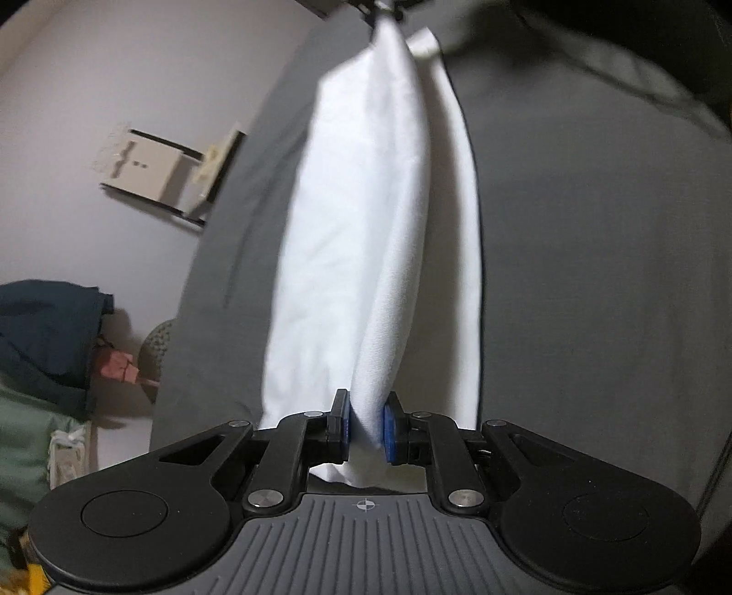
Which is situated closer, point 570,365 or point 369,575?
point 369,575

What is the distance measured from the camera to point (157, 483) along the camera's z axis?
60mm

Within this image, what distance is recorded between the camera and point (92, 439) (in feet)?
3.492

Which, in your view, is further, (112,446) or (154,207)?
(154,207)

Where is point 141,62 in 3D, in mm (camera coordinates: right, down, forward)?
(-1514, -1743, 1478)

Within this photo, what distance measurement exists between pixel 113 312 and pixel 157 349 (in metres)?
0.363

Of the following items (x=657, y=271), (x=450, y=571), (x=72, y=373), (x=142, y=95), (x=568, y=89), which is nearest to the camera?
(x=450, y=571)

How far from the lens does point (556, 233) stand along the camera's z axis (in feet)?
0.603

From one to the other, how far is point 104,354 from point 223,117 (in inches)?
67.74

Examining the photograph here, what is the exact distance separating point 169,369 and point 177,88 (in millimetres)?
2150

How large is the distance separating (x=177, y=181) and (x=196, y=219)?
11.16 inches

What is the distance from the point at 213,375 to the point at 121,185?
1.852 metres

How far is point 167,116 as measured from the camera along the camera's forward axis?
1708 mm

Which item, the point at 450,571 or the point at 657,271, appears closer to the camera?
the point at 450,571

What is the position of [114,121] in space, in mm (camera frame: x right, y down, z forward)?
(-1576, -1249, 1479)

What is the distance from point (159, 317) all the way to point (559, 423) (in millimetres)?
2211

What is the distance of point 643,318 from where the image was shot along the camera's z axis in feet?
0.449

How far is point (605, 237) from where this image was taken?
160 millimetres

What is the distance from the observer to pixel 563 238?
179 millimetres

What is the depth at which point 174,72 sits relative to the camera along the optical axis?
1.658 metres

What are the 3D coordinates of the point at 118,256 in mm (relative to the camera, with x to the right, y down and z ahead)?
(-1476, -375, 1665)

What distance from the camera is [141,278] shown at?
178.2cm

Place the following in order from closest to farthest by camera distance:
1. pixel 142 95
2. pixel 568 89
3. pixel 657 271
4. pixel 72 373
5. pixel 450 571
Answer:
1. pixel 450 571
2. pixel 657 271
3. pixel 568 89
4. pixel 72 373
5. pixel 142 95
